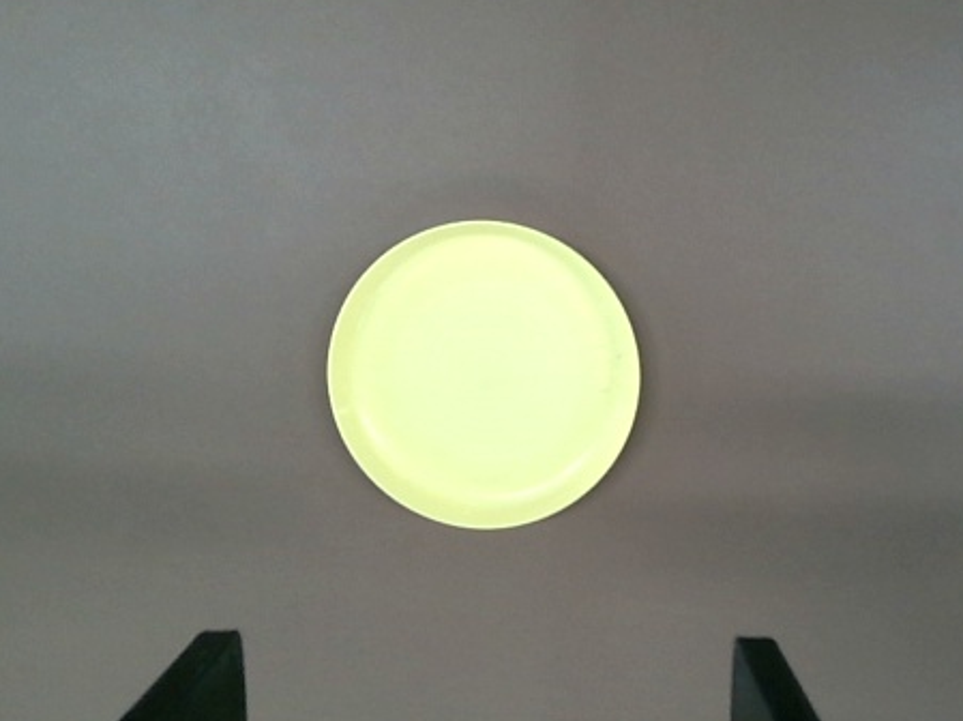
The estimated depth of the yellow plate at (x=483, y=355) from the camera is 50.6 cm.
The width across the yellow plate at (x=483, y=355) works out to 18.7 cm.
